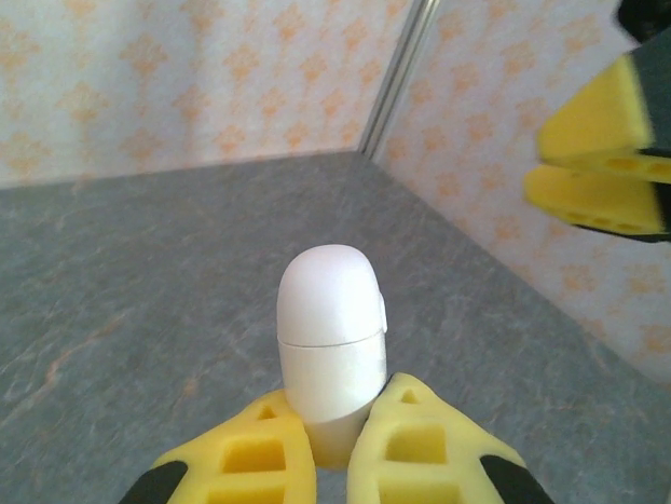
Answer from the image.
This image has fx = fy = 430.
From where the picture was taken, pixel (220, 261) is about 51.9 centimeters away.
Pixel (309, 140) appears at a camera distance of 81.9 centimeters.
Between pixel (123, 218) and pixel (427, 53), the object deeper in the scene is pixel (427, 53).
From the lens, pixel (374, 239) is about 66.7 centimeters away.
The image puts pixel (84, 260) at a depth of 45.3 centimeters.
In the real scene, pixel (220, 261) and pixel (309, 140) are separated by 38.7 centimeters, point to point.
